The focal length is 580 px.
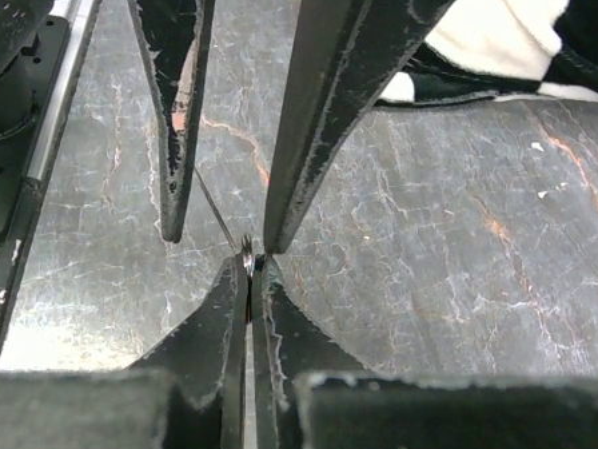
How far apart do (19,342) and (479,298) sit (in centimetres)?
30.8

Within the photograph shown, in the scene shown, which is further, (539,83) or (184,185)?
(539,83)

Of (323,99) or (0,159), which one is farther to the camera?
(0,159)

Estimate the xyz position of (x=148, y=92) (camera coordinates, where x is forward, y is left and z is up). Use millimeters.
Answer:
(443, 118, 103)

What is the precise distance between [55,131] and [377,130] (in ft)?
0.82

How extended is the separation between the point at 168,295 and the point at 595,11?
1.193ft

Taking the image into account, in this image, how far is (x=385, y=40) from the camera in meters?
0.11

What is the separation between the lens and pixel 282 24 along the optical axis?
1.649 feet

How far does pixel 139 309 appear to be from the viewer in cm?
36.6

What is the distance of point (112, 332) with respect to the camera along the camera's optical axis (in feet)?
1.17

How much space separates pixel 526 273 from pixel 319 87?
36.1 cm

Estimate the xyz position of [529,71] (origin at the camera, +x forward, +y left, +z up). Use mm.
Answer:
(470, -183, 122)

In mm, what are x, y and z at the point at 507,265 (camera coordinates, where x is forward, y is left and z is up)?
(437, -152, -30)

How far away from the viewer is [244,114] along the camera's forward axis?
451 millimetres

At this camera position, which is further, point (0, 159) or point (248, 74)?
point (248, 74)

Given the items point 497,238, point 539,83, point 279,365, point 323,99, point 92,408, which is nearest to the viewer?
point 92,408

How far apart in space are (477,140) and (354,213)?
5.26 inches

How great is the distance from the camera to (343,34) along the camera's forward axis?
0.359 ft

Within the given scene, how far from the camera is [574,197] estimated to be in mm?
479

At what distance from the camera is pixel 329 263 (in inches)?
16.06

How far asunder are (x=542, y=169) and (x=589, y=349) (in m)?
0.15

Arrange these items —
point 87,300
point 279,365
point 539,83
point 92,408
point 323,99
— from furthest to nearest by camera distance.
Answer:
1. point 539,83
2. point 87,300
3. point 323,99
4. point 279,365
5. point 92,408

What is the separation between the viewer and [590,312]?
43.3 centimetres
